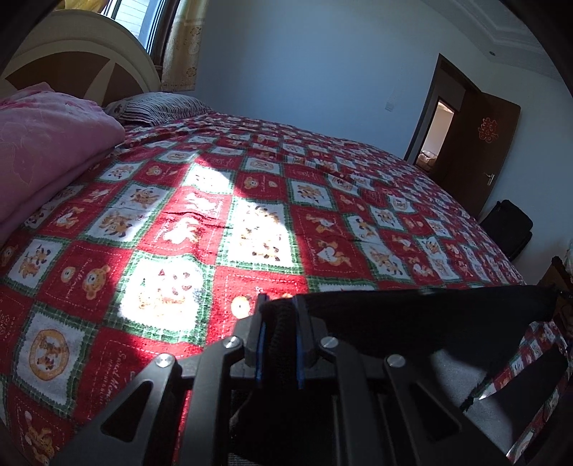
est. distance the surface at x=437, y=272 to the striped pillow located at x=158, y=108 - 105.4 centimetres
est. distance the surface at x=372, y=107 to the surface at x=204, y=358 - 246.7 centimetres
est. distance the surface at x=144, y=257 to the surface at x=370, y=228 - 36.3 centimetres
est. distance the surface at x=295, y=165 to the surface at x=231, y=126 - 47.1 centimetres
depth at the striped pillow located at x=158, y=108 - 66.7 centimetres
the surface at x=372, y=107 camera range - 179.5 centimetres
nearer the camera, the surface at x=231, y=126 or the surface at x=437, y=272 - The surface at x=437, y=272
